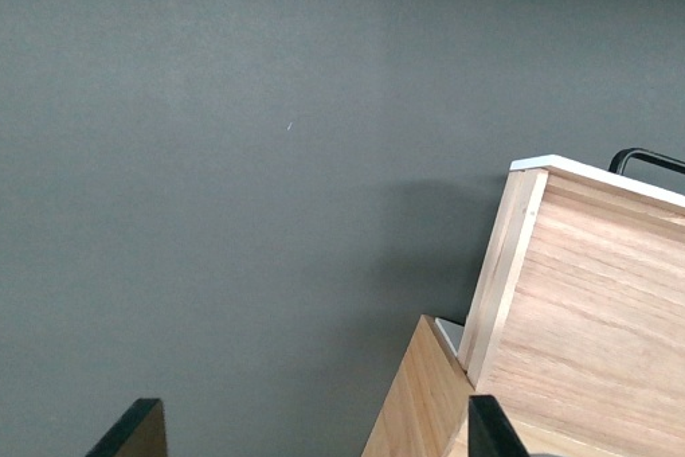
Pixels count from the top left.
Check: the black handle lies to the left of the end effector? Yes or no? Answer: no
Along the approach axis only, how far from the fingertips to the black handle, in inches? Answer: Along the tool axis, the black handle sits beyond the tool tip by 11.5 inches.
How far up or down in the gripper frame must the TCP shift to be aligned with the black handle, in inches? Answer: In the wrist camera image, the vertical offset of the black handle from the gripper's pointing line is 4.2 inches up.
